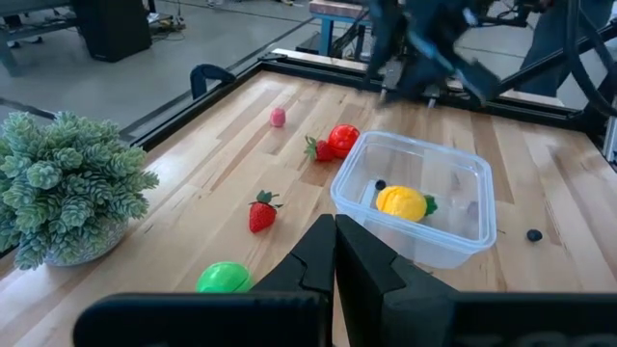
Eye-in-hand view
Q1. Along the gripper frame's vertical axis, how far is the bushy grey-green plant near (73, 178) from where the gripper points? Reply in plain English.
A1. The up/down offset of the bushy grey-green plant near (73, 178) from the tool axis, in the gripper's frame, is 3.4 centimeters down.

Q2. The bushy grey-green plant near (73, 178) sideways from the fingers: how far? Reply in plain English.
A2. Taken left-right from the claw, the bushy grey-green plant near (73, 178) is located 20.8 centimeters left.

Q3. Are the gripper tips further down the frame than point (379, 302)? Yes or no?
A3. No.

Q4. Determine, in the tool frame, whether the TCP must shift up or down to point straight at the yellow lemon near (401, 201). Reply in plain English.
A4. For pointing at the yellow lemon near (401, 201), the required vertical shift in the tool frame is down.

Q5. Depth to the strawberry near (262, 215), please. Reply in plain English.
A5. The estimated depth of the strawberry near (262, 215) from the camera is 36.5 centimeters.

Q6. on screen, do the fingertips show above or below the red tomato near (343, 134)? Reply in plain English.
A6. In the picture, the fingertips are below the red tomato near (343, 134).

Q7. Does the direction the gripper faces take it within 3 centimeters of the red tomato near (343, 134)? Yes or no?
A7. No.

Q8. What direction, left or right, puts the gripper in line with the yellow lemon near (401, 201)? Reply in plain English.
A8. Relative to the gripper, the yellow lemon near (401, 201) is on the right.

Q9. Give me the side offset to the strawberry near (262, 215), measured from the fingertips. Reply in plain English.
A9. To line the gripper up with the strawberry near (262, 215), it needs to move 6.7 centimeters left.

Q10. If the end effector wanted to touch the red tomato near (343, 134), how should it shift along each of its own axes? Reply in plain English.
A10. In the end effector's own frame, reaching the red tomato near (343, 134) takes a move of 3.9 centimeters right, 4.9 centimeters down and 38.3 centimeters forward.

